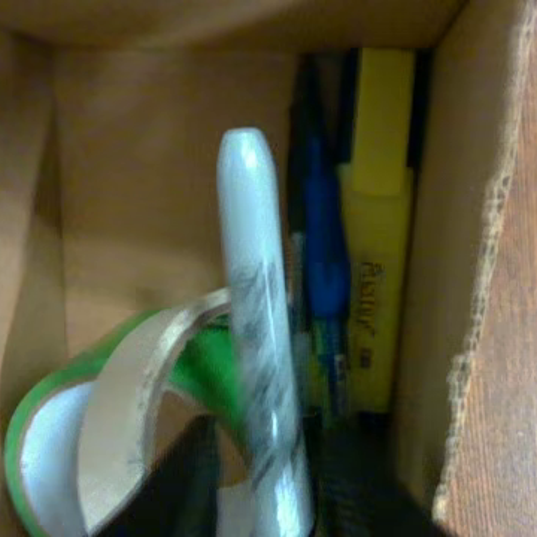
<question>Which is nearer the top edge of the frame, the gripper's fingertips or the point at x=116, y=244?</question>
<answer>the point at x=116, y=244</answer>
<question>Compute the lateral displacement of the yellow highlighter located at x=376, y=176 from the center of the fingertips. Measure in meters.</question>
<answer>0.028 meters to the right</answer>
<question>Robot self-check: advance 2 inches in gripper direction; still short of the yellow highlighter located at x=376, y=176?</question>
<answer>yes</answer>
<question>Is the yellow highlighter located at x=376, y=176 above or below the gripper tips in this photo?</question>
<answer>above</answer>
